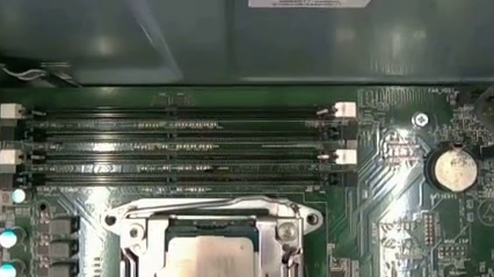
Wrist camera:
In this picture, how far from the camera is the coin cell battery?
About 21.1 centimetres
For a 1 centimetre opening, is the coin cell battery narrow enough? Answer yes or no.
No
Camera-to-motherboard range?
About 21.5 centimetres
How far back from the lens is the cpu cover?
About 21.1 centimetres
